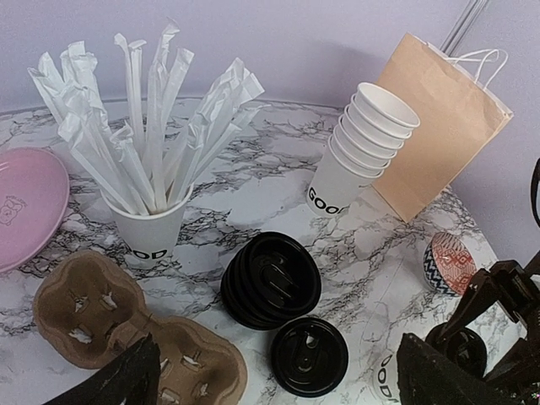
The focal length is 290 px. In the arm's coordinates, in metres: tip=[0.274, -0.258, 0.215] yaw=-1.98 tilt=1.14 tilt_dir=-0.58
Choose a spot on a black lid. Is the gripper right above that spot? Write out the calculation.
Black lid: at (310, 353)
Where the gripper would land: (212, 383)
Offset right in the picture ≈ 0.107 m
Offset up in the picture ≈ 0.039 m
Picture right, in the arm's axes = (cos(yaw), sin(yaw)) = (cos(-1.98), sin(-1.98)) = (-0.398, -0.917)
Picture up, in the arm's axes = (-sin(yaw), cos(yaw)) = (0.917, -0.398)
Move = offset right * picture right + offset up * picture up = 0.107 * (-0.398, -0.917) + 0.039 * (0.917, -0.398) = (-0.007, -0.114) m
New position = tip + move = (0.274, -0.258) + (-0.007, -0.114) = (0.267, -0.372) m
Distance to move = sqrt((-0.007)^2 + (-0.114)^2) = 0.114 m
Lined up (within 0.02 m)? 0.114 >= 0.02, so no
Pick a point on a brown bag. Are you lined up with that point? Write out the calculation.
Brown bag: at (460, 113)
Where the gripper would land: (212, 383)
Offset right in the picture ≈ 0.291 m
Offset up in the picture ≈ 0.315 m
Picture right, in the arm's axes = (cos(yaw), sin(yaw)) = (cos(-1.98), sin(-1.98)) = (-0.398, -0.917)
Picture up, in the arm's axes = (-sin(yaw), cos(yaw)) = (0.917, -0.398)
Move = offset right * picture right + offset up * picture up = 0.291 * (-0.398, -0.917) + 0.315 * (0.917, -0.398) = (0.173, -0.392) m
New position = tip + move = (0.274, -0.258) + (0.173, -0.392) = (0.447, -0.650) m
Distance to move = sqrt(0.173^2 + (-0.392)^2) = 0.428 m
Lined up (within 0.02 m)? 0.428 >= 0.02, so no
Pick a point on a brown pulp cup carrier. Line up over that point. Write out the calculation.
Brown pulp cup carrier: at (93, 314)
Where the gripper would land: (212, 383)
Offset right in the picture ≈ -0.132 m
Offset up in the picture ≈ 0.052 m
Picture right, in the arm's axes = (cos(yaw), sin(yaw)) = (cos(-1.98), sin(-1.98)) = (-0.398, -0.917)
Picture up, in the arm's axes = (-sin(yaw), cos(yaw)) = (0.917, -0.398)
Move = offset right * picture right + offset up * picture up = -0.132 * (-0.398, -0.917) + 0.052 * (0.917, -0.398) = (0.100, 0.100) m
New position = tip + move = (0.274, -0.258) + (0.100, 0.100) = (0.374, -0.158) m
Distance to move = sqrt(0.100^2 + 0.100^2) = 0.141 m
Lined up before moving (within 0.02 m)? 0.141 >= 0.02, so no
